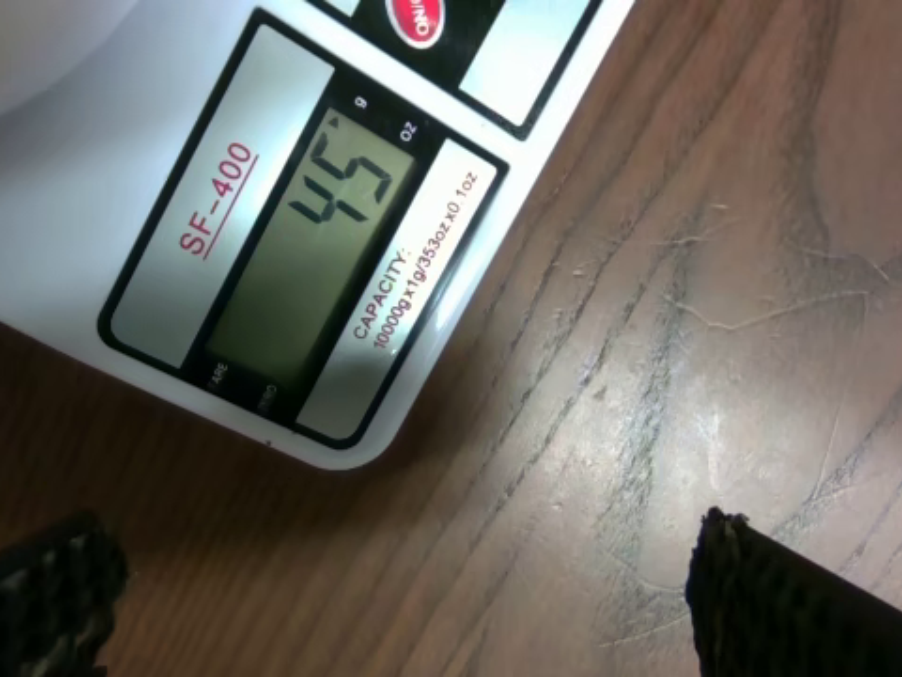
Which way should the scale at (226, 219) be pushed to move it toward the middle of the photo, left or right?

Right

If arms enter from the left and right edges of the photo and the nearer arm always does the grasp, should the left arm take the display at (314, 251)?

Yes

